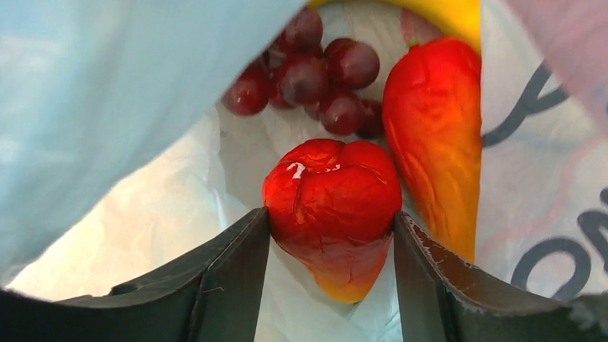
I'd like to know the width of the strawberry. Use centimetres. Tell me briefly.
=> That'd be about 5.2 centimetres.
